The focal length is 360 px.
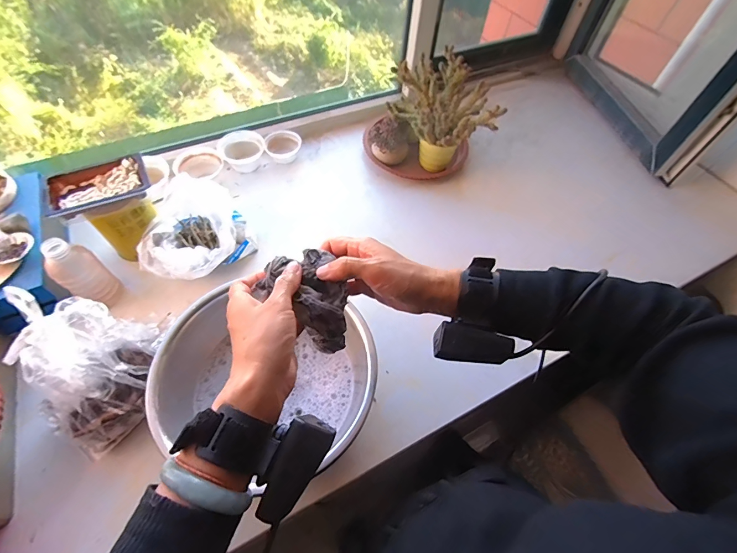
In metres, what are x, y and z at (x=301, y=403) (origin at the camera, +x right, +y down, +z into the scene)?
(-0.099, 0.187, 0.532)

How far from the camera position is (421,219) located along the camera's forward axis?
80.3cm

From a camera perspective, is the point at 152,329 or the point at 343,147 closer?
the point at 152,329

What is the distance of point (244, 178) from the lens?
0.813 metres

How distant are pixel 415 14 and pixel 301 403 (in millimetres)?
852

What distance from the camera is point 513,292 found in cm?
32.5

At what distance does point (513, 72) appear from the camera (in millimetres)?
1087

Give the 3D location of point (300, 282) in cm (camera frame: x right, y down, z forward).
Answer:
(-6.2, 0.6, 33.2)

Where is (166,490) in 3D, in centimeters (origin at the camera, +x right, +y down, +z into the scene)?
(-12.6, 13.3, 22.5)

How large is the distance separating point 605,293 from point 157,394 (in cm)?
50.5

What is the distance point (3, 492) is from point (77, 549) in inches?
4.78

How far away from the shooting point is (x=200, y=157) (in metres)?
0.791

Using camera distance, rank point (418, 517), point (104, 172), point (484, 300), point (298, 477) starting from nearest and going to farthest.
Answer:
point (298, 477), point (484, 300), point (418, 517), point (104, 172)

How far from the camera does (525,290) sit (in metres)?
0.322

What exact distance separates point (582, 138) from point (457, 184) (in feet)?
1.254

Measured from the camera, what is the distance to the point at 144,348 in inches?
18.85

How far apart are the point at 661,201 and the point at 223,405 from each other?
1032 millimetres

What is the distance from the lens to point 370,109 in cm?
87.4

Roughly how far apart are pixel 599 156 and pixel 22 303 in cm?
114.2

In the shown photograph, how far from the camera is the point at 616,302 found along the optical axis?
1.075ft

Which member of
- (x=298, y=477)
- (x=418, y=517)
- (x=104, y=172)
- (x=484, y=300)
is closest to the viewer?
(x=298, y=477)

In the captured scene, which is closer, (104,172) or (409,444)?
(409,444)
